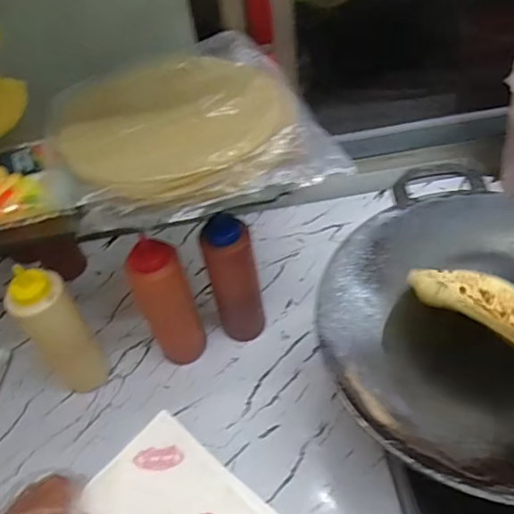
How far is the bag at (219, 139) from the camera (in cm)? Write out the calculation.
Edges: (50, 184), (311, 112)
Actual span ≈ 27.0 cm
Span in the image = √((311 − 50)² + (184 − 112)²) = 271 px
Focal length ≈ 530 px
Depth = focal length × actual span / span in the image = 530 × 27.0 / 271 = 52.8 cm
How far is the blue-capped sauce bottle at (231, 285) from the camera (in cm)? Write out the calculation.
Edges: (218, 213), (250, 340)
Actual span ≈ 15.7 cm
Span in the image = √((250 − 218)² + (340 − 213)²) = 131 px
Depth = focal length × actual span / span in the image = 530 × 15.7 / 131 = 63.5 cm
